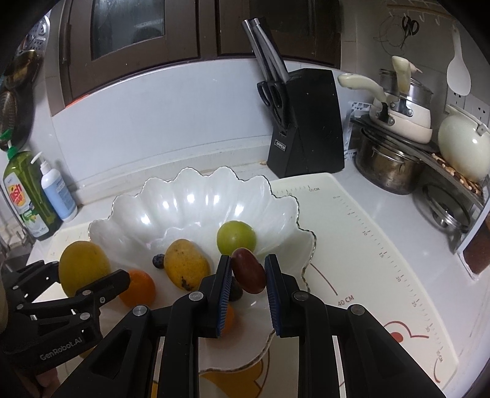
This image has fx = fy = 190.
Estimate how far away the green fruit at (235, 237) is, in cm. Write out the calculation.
Real size ≈ 4.6 cm
Opposite edges: (216, 240), (255, 234)
Apparent size = √((255 − 216)² + (240 − 234)²) = 39 px
Depth = focal length × real size / apparent size = 190 × 4.6 / 39 = 22.4 cm
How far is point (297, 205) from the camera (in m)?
0.21
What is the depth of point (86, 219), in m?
0.32
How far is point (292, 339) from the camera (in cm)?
16.2
